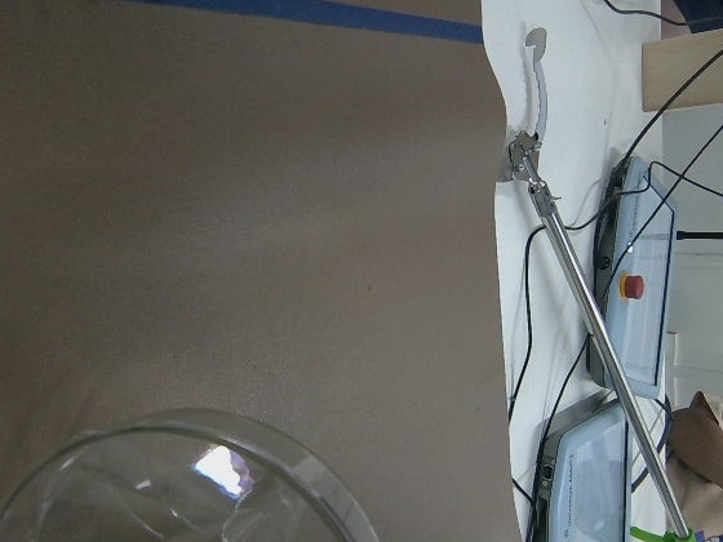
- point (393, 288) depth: 29.0 centimetres
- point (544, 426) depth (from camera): 63.3 centimetres
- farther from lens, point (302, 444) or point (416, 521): Point (416, 521)
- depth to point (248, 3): 22.3 centimetres
